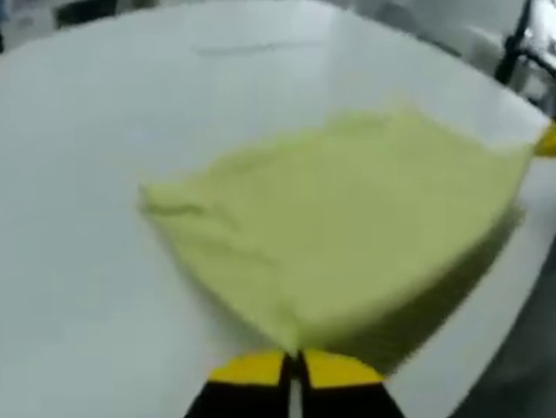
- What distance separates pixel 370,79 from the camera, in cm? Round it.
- I'd say 50 cm.
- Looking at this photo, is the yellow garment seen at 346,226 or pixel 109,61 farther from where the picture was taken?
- Pixel 109,61, it's more distant.
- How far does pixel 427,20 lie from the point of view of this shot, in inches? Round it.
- It's 156 in away.
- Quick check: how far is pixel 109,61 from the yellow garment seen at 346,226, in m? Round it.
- I'd say 0.52 m.
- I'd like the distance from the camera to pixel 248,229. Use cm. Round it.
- Looks like 23 cm.
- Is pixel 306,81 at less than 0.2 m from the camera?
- no
